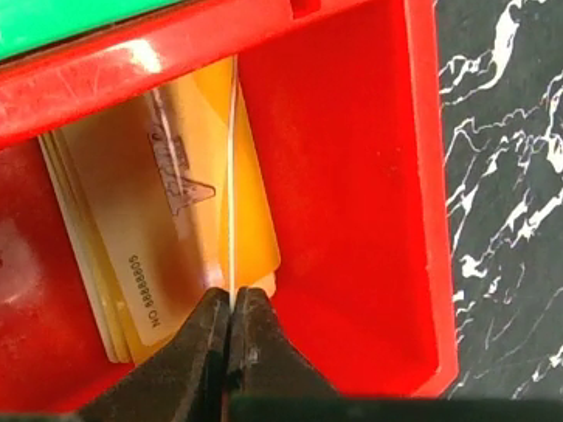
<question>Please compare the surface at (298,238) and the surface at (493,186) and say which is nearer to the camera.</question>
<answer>the surface at (298,238)</answer>
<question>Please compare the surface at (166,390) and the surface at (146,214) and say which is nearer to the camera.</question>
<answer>the surface at (166,390)</answer>
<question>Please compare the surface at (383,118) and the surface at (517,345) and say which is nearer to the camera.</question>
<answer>the surface at (383,118)</answer>
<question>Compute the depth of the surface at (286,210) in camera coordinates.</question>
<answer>~8.2 in</answer>
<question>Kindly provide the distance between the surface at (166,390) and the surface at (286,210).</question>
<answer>~5.0 in</answer>
